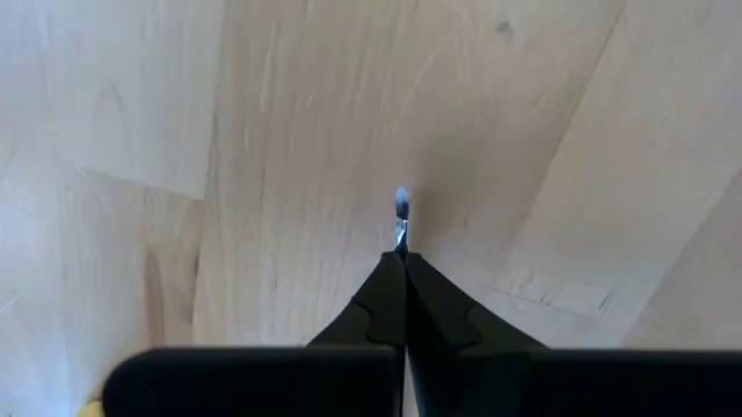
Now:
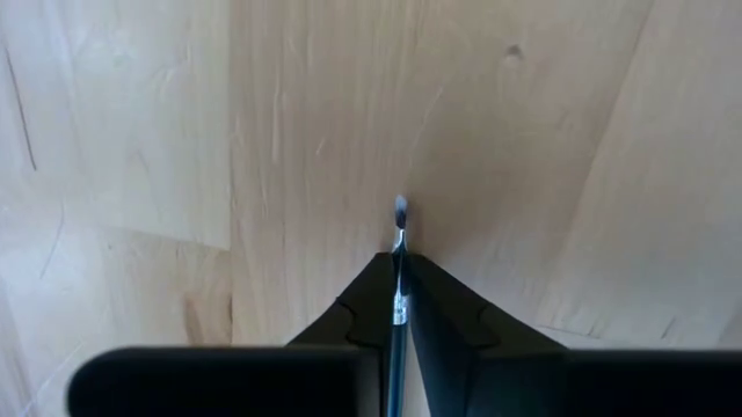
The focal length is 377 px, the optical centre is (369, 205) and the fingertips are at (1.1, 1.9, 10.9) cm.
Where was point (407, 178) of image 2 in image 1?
[392, 142]
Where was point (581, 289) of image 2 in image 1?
[536, 260]
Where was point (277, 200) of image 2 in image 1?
[262, 154]
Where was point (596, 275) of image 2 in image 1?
[552, 248]
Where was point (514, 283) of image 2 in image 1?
[477, 252]
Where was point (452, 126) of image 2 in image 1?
[441, 94]
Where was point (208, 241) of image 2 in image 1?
[180, 189]
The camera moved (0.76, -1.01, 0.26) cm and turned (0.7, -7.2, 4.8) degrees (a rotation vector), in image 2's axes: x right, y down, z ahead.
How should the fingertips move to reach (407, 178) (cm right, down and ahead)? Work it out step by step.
Same point in image 1: (392, 142)
Lens distortion: small
Corrected for the turn = (392, 142) rotated by (-0.7, 7.2, -4.8) degrees = (435, 142)
Parallax in y = 142 - 178 = -36 px
Pixels from centre = 142 - 205 = -63 px
Depth = (focal length * move down - pixels from centre * move ahead) / parallax = (377 * (-1.01) - (-63) * 0.26) / (-36) = (-380.77 - (-16.38)) / (-36) = -364.39 / (-36) = 10.1 cm
Right of the camera = (x - centre x) * depth / focal length = (407 - 369) * 10.1 / 377 = 1.0 cm
Down from the camera = (y - centre y) * depth / focal length = (178 - 205) * 10.1 / 377 = -0.7 cm
Offset = (right, down, depth) - fingertips = (1.0, -0.7, 10.1) - (1.1, 1.9, 10.9) = (-0.1, -2.6, -0.8) cm
Would closing now pinch that exact spot? no
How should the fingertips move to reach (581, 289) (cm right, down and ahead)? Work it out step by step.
Same point in image 1: (536, 260)
Lens distortion: small
Corrected for the turn = (536, 260) rotated by (-0.7, 7.2, -4.8) degrees = (601, 251)
Parallax in y = 251 - 289 = -38 px
Pixels from centre = 251 - 205 = 46 px
Depth = (focal length * move down - pixels from centre * move ahead) / parallax = (377 * (-1.01) - 46 * 0.26) / (-38) = (-380.77 - 11.96) / (-38) = -392.73 / (-38) = 10.3 cm
Right of the camera = (x - centre x) * depth / focal length = (581 - 369) * 10.3 / 377 = 5.8 cm
Down from the camera = (y - centre y) * depth / focal length = (289 - 205) * 10.3 / 377 = 2.3 cm
Offset = (right, down, depth) - fingertips = (5.8, 2.3, 10.3) - (1.1, 1.9, 10.9) = (4.7, 0.4, -0.6) cm
Would closing now pinch that exact spot? maybe
